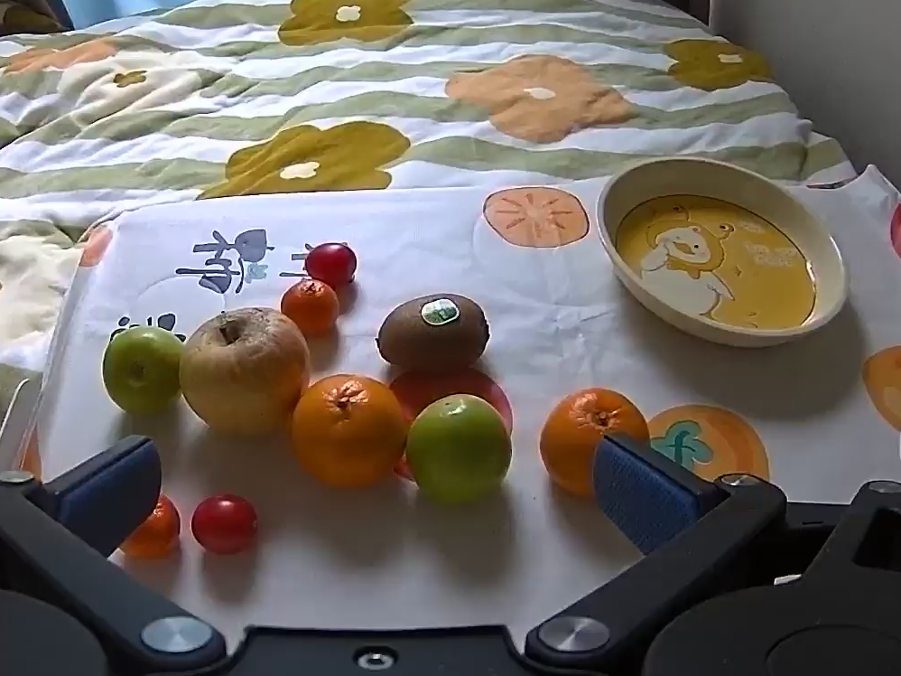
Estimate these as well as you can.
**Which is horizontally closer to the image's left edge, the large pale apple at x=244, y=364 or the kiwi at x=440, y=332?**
the large pale apple

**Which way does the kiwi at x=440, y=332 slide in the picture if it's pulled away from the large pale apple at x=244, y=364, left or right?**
right

